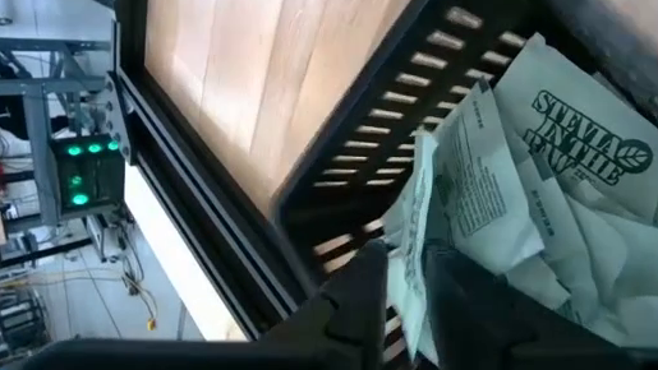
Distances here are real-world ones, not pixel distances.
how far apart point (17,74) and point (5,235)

121.2 cm

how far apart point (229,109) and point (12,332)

488.1 cm

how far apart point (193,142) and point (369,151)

20.0 cm

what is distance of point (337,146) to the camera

13.7 cm

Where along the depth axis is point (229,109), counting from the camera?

27.4 cm

